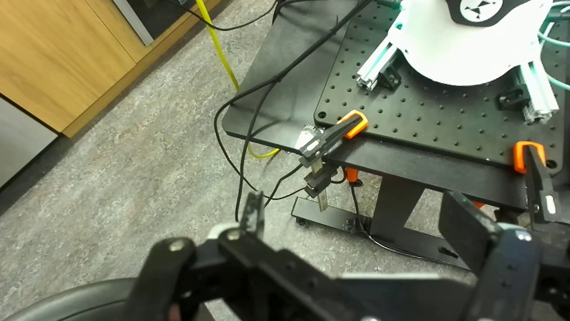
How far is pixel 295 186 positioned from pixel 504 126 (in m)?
0.930

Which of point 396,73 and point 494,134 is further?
point 396,73

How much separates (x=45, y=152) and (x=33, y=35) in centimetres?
57.7

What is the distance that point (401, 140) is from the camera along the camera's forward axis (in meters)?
0.434

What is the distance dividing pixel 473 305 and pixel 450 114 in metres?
0.412

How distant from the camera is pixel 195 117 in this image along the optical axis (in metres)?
1.569

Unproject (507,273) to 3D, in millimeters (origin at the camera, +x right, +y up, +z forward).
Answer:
(60, -30, 88)

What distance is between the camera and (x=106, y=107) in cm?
171.2

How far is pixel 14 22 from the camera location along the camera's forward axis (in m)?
1.257

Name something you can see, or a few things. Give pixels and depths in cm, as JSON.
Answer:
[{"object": "black perforated plate", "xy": [428, 103], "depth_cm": 44.9}]

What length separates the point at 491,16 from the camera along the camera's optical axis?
385 mm

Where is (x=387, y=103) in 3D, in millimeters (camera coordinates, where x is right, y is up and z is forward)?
(143, 81, 462)

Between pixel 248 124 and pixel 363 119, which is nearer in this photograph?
pixel 363 119

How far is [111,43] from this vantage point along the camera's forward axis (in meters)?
1.586

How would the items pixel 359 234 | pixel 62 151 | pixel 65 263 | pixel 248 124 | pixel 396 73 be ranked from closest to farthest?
pixel 396 73
pixel 248 124
pixel 359 234
pixel 65 263
pixel 62 151

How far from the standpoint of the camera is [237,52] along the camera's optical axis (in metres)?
1.711

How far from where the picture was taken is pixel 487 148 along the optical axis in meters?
0.404

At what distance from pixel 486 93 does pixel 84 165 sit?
1.652 m
